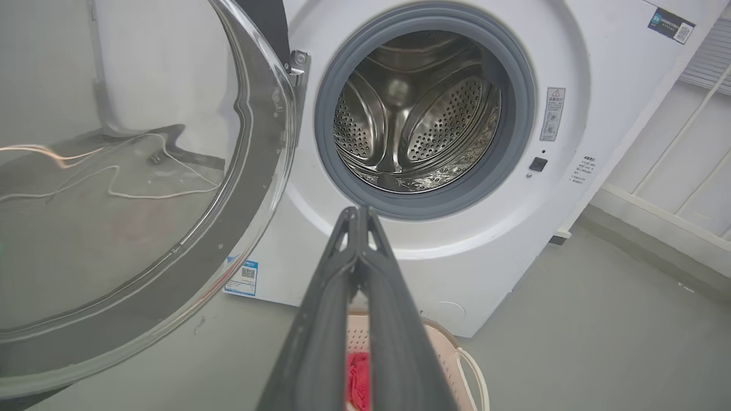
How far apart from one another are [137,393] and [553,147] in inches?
31.78

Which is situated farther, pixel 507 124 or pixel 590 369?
pixel 590 369

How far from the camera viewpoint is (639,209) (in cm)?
153.6

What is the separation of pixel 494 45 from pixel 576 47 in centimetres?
11.0

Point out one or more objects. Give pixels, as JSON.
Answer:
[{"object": "door", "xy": [143, 188]}]

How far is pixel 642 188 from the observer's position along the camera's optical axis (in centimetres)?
151.6

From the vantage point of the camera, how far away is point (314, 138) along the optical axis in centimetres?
45.8

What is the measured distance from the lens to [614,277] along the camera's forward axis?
1.159 metres

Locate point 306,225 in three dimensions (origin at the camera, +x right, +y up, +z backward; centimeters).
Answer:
(-10.2, -5.2, -51.8)

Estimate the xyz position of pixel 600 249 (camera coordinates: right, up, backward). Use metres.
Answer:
(1.186, -0.259, -1.357)

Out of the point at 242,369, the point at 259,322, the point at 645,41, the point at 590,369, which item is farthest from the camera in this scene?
the point at 590,369

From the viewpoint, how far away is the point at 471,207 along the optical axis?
20.20 inches

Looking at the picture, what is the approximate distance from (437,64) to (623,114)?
0.439 metres

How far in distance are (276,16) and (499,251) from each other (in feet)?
1.714

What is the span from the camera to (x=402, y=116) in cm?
80.9

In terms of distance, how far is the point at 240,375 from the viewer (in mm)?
520

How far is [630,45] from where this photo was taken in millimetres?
355

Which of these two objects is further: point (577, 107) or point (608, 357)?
point (608, 357)
